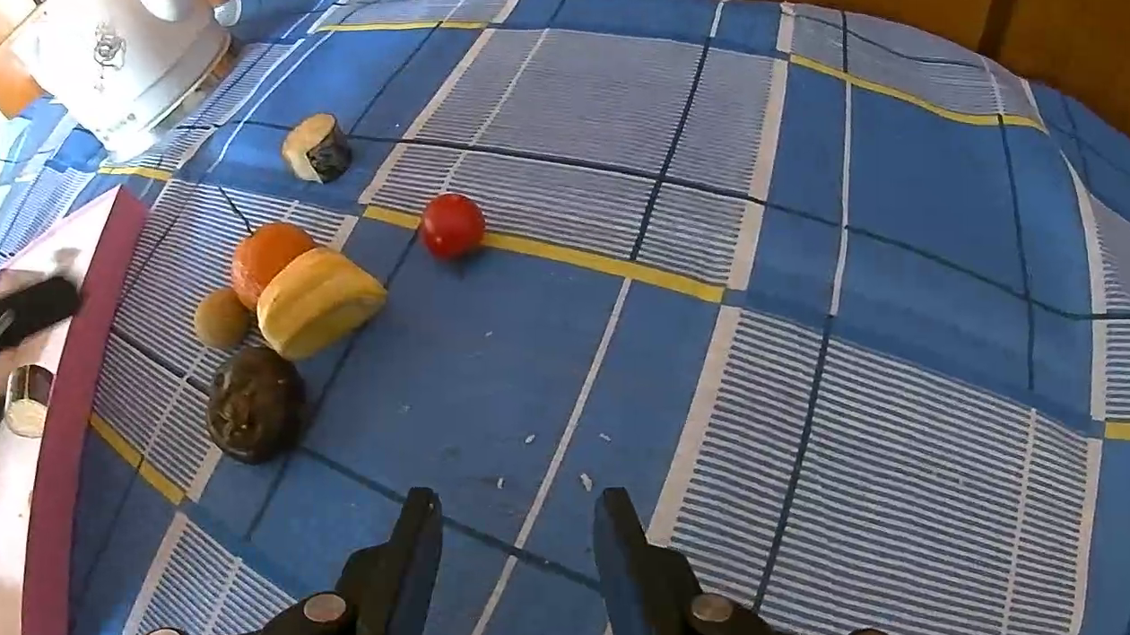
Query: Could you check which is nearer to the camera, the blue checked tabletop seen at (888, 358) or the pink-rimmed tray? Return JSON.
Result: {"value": "blue checked tabletop"}
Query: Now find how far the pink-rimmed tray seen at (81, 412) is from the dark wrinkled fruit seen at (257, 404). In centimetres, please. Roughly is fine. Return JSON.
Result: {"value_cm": 14}
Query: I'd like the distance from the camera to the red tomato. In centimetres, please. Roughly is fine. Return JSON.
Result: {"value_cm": 21}
